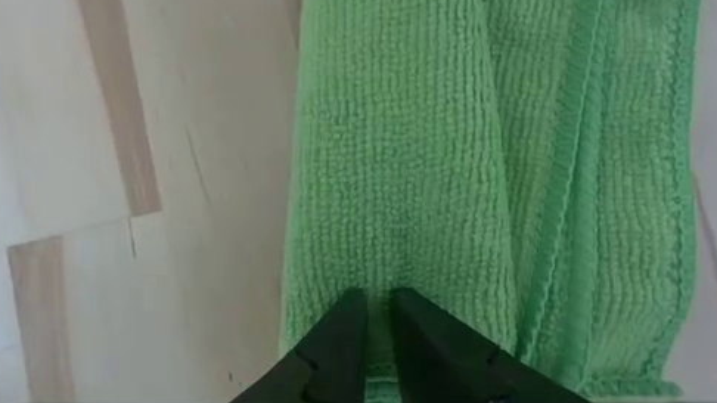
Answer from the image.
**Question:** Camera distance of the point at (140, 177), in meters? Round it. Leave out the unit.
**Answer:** 0.11

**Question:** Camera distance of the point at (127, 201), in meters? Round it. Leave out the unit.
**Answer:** 0.11

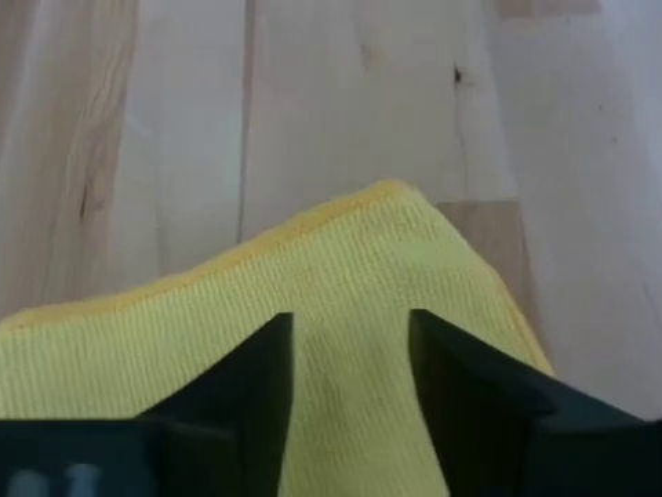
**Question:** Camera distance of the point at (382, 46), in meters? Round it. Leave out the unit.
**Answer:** 0.17

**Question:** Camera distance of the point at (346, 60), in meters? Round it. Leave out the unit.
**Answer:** 0.17

